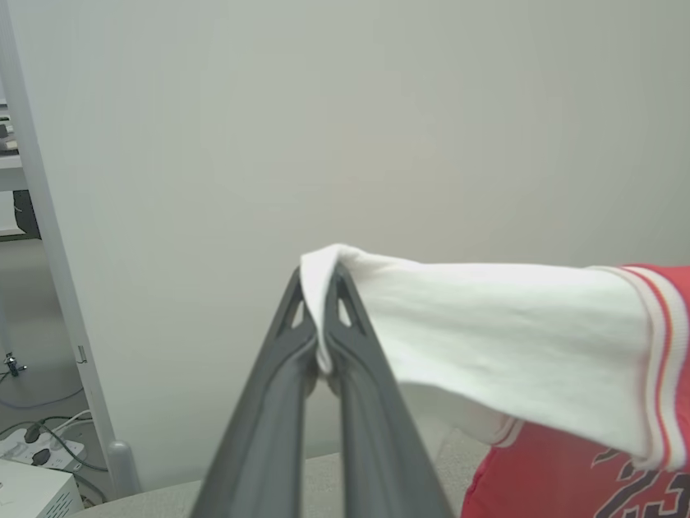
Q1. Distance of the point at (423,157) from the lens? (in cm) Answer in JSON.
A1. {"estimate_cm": 60.0}

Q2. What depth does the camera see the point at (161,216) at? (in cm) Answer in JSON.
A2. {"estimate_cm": 54.4}

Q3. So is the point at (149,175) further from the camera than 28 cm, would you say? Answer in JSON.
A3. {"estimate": true}

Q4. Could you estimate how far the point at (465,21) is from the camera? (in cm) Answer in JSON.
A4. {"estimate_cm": 54.4}

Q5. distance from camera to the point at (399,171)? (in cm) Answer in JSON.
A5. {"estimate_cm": 59.9}

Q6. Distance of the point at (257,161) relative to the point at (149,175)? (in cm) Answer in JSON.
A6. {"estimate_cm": 14.9}

